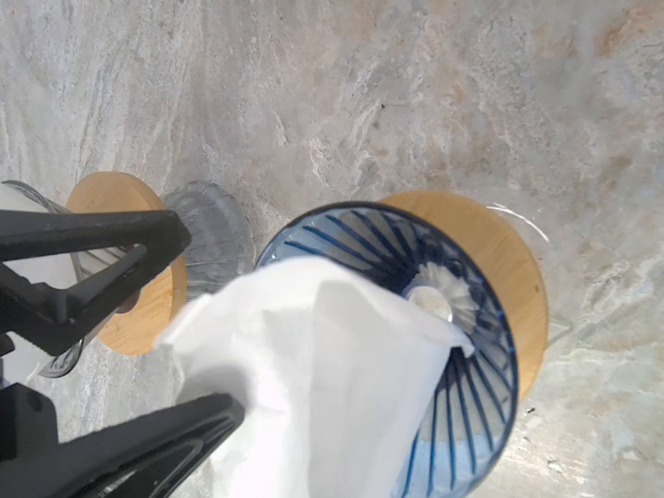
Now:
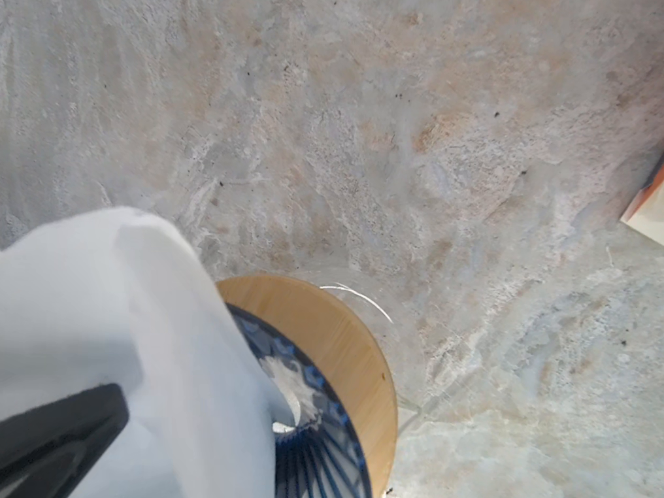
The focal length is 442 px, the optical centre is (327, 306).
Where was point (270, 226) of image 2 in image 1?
[429, 146]
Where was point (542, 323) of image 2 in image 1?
out of view
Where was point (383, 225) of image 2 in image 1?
[550, 142]
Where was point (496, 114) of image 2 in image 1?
out of view
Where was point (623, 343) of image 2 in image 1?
out of view
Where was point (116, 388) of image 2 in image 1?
moved
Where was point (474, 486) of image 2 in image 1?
[627, 418]
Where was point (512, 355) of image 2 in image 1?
out of view
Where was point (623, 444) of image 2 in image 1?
out of view
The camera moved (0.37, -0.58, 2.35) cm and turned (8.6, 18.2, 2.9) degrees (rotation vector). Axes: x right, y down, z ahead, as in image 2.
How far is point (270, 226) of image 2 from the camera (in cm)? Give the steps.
Match in image 1: (429, 146)
Lens distortion: small, but non-square pixels can throw off triangulation
Estimated depth ≈ 27.9 cm
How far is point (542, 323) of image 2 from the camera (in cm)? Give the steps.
Match in image 1: out of view, so can't triangulate
Estimated depth ≈ 25.1 cm
